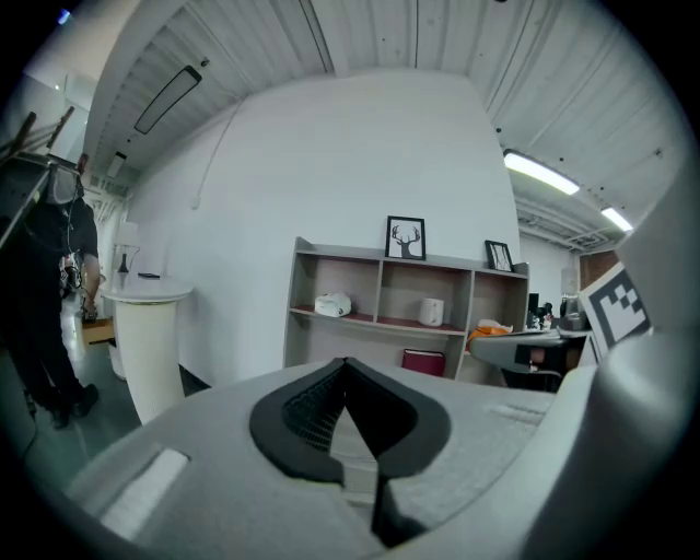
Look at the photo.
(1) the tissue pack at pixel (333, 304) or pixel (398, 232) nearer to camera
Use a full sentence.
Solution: Looking at the tissue pack at pixel (333, 304) and pixel (398, 232), what sits nearer the lens is the tissue pack at pixel (333, 304).
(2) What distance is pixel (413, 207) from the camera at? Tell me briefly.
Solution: Measured from the camera, pixel (413, 207) is 25.5 inches away.
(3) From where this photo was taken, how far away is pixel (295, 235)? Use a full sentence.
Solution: Seen from the camera, pixel (295, 235) lies at a depth of 28.8 inches.
